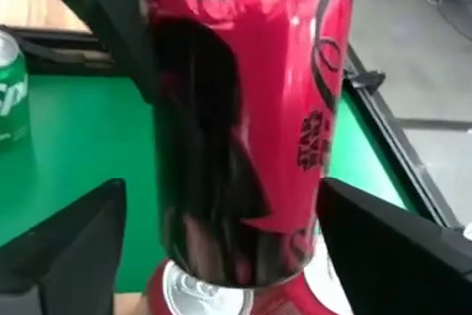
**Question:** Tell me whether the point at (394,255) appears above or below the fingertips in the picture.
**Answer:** Below.

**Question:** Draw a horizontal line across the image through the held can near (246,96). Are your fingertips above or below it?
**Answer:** Below.

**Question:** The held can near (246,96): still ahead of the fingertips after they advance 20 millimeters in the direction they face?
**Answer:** No.

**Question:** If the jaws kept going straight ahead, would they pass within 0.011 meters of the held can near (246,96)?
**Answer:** No.

